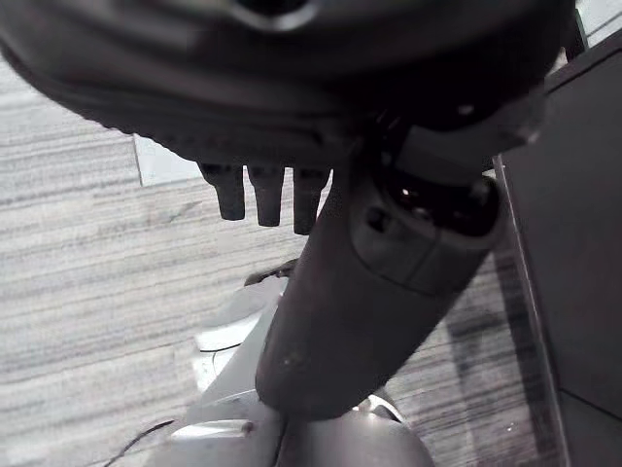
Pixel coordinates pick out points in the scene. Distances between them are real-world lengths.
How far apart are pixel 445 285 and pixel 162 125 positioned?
0.07 metres

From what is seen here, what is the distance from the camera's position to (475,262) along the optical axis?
6.8 centimetres

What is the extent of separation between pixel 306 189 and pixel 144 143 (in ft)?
2.16

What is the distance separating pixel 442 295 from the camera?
0.08m

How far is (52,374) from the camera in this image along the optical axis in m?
0.59

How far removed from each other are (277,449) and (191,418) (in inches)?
1.87

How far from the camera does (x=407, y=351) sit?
0.10m

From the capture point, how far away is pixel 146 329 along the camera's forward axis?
2.019 ft

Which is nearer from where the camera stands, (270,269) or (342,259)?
(342,259)

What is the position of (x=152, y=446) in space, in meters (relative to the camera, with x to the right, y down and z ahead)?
(-0.328, 0.416, 0.601)

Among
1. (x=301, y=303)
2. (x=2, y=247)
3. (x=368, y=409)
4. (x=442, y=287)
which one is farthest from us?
(x=2, y=247)

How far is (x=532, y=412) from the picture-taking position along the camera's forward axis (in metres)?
0.69

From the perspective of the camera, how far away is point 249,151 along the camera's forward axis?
0.228 ft

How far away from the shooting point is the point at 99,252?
2.024ft

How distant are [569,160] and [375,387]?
0.35 meters

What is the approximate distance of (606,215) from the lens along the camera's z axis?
0.29 metres

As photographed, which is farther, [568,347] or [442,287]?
[568,347]

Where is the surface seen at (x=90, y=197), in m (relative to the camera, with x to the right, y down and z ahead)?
(-0.470, -0.100, 0.623)

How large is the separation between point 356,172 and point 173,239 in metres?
0.65

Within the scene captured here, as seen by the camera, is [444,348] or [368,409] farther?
[444,348]

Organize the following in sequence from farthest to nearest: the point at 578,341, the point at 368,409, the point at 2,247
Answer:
the point at 2,247 → the point at 578,341 → the point at 368,409

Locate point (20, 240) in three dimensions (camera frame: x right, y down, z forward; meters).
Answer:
(-0.603, -0.007, 0.602)

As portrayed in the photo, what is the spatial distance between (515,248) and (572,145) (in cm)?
16.0
